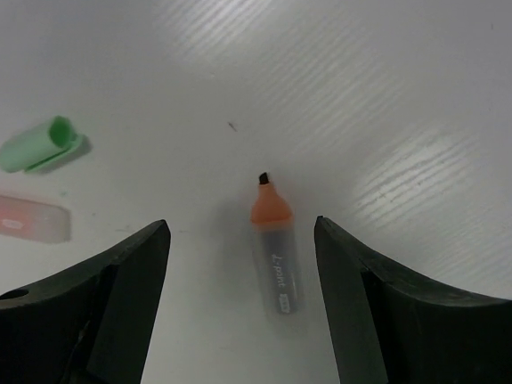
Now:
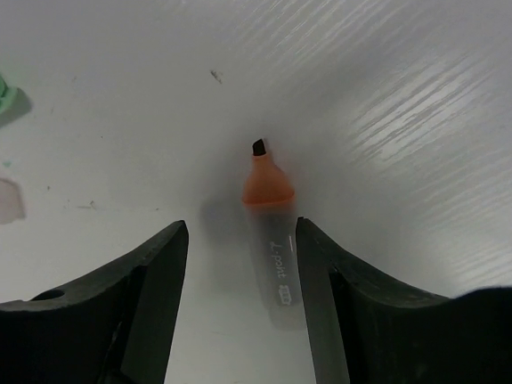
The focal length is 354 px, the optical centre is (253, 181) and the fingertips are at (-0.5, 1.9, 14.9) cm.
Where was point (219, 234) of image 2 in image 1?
[228, 250]
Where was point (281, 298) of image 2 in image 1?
[281, 306]
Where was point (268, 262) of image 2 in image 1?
[270, 272]
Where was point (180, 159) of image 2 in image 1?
[201, 189]
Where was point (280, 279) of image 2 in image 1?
[280, 288]
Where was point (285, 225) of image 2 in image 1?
[285, 240]
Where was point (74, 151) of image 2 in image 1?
[118, 183]
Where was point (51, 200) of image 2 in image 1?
[94, 225]
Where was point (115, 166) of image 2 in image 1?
[149, 195]
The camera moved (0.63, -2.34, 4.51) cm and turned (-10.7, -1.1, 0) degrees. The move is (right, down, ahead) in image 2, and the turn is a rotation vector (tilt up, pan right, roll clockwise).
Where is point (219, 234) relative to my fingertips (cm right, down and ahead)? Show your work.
Match in image 1: (228, 250)
Lens distortion: small
With the camera's turn undone = (228, 250) rotated by (10.7, 1.1, 0) degrees = (235, 183)
Shift in y = 183 - 234 = -51 px
Pixels from centre = 183 - 181 = 2 px
Depth = (focal length * move down - pixels from centre * move ahead) / shift = (354 * (-2.34) - 2 * 4.51) / (-51) = (-828.36 - 9.02) / (-51) = -837.38 / (-51) = 16.4 cm
Right of the camera = (x - centre x) * depth / focal length = (219 - 253) * 16.4 / 354 = -1.6 cm
Down from the camera = (y - centre y) * depth / focal length = (234 - 181) * 16.4 / 354 = 2.5 cm
From the fingertips = (right, down, depth) - fingertips = (-1.6, 2.5, 16.4) - (-0.5, 1.9, 14.9) = (-1.1, 0.6, 1.5) cm
Would closing now pinch that exact spot? maybe
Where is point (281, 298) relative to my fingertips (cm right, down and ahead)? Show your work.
Match in image 1: (281, 306)
Lens distortion: small
With the camera's turn undone = (281, 306) rotated by (10.7, 1.1, 0) degrees = (286, 236)
Shift in y = 236 - 298 = -62 px
Pixels from centre = 236 - 181 = 55 px
Depth = (focal length * move down - pixels from centre * move ahead) / shift = (354 * (-2.34) - 55 * 4.51) / (-62) = (-828.36 - 248.05) / (-62) = -1076.41 / (-62) = 17.4 cm
Right of the camera = (x - centre x) * depth / focal length = (281 - 253) * 17.4 / 354 = 1.4 cm
Down from the camera = (y - centre y) * depth / focal length = (298 - 181) * 17.4 / 354 = 5.8 cm
From the fingertips = (right, down, depth) - fingertips = (1.4, 5.8, 17.4) - (-0.5, 1.9, 14.9) = (1.9, 3.9, 2.5) cm
Would closing now pinch that exact spot? no
